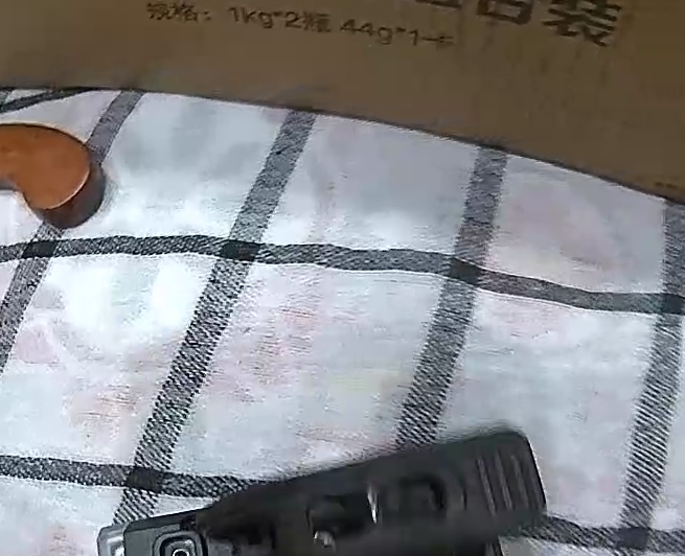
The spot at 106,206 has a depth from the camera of 16.0 centimetres.
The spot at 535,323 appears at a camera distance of 14.0 centimetres.
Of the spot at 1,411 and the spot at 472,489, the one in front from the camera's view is the spot at 472,489.
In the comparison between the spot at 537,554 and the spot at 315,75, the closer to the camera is the spot at 537,554.
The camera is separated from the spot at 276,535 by 9.6 centimetres.
